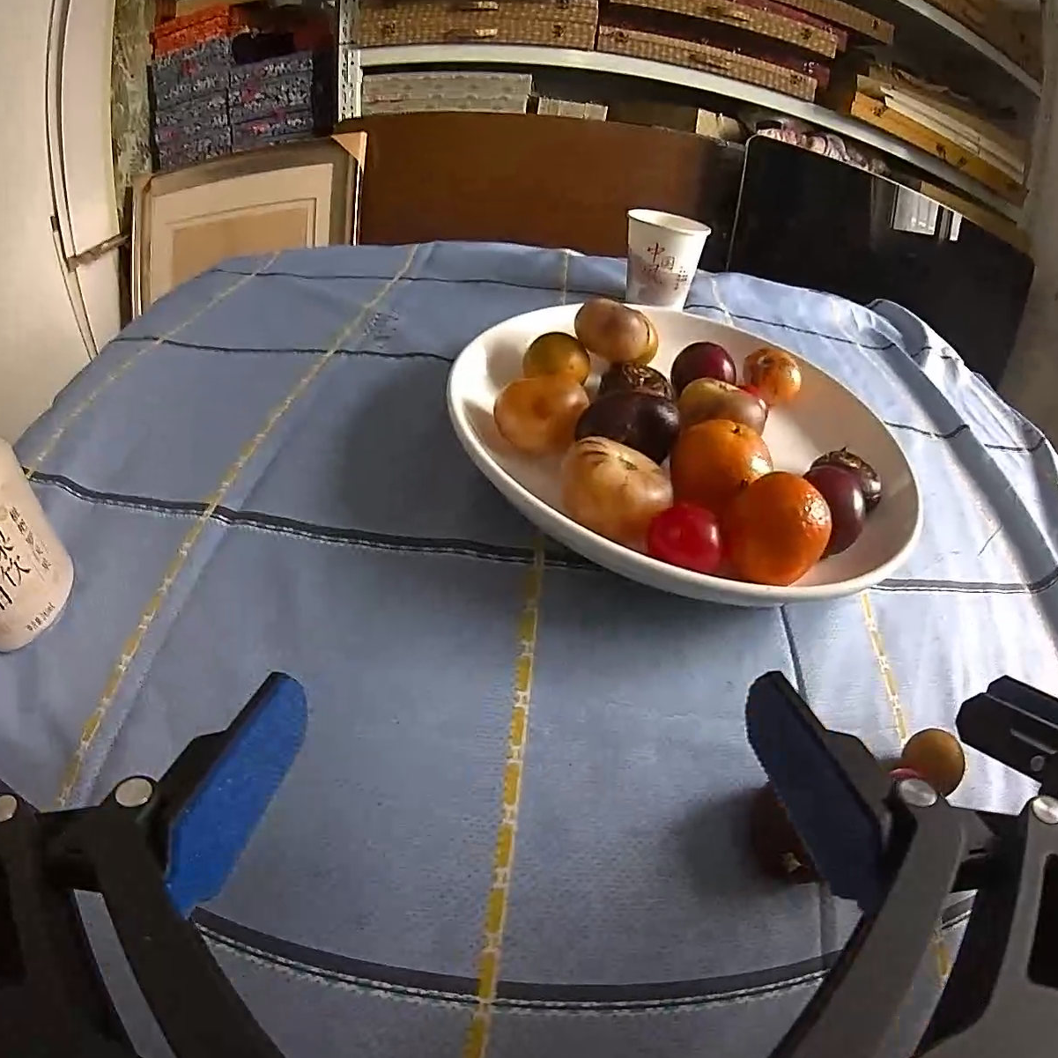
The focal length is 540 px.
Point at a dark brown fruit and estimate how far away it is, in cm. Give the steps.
Pixel: (623, 375)
Edge pixels: (600, 379), (669, 381)
Apparent size = sqrt((669 - 600)^2 + (381 - 379)^2) = 69 px
Actual size ≈ 3.7 cm
Distance from the camera = focal length * actual size / apparent size = 540 * 3.7 / 69 = 29.0 cm
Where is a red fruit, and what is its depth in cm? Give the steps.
Pixel: (682, 534)
Edge pixels: (650, 524), (722, 546)
Apparent size = sqrt((722 - 650)^2 + (546 - 524)^2) = 75 px
Actual size ≈ 2.8 cm
Distance from the camera = focal length * actual size / apparent size = 540 * 2.8 / 75 = 20.2 cm
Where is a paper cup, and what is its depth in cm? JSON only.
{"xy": [662, 244], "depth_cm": 39.0}
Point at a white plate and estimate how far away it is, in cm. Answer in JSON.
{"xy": [824, 418], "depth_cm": 30.5}
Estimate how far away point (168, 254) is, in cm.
102.1
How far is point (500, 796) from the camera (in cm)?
15.4
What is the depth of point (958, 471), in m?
0.315
